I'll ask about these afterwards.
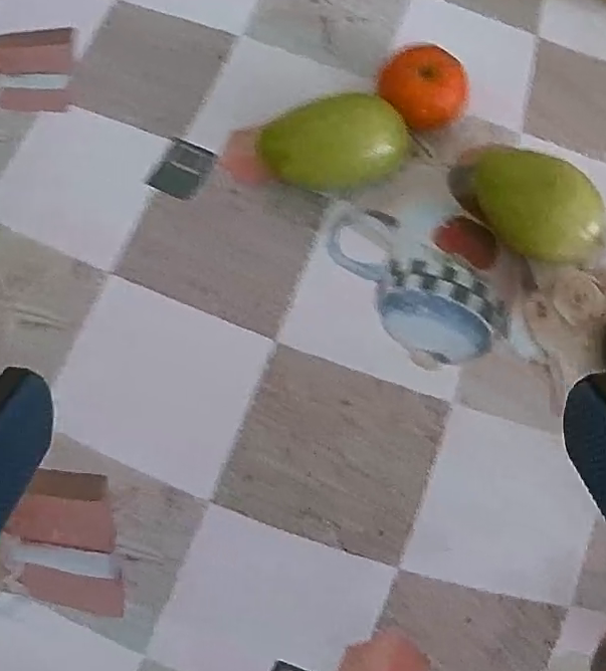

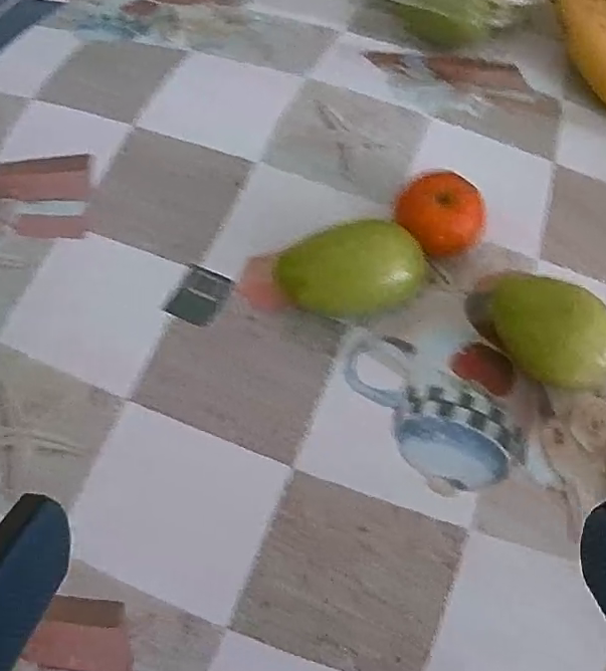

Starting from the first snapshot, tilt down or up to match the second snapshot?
up

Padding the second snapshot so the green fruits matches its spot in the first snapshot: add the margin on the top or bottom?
bottom

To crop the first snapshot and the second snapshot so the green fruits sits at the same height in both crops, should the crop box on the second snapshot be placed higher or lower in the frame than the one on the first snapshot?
lower

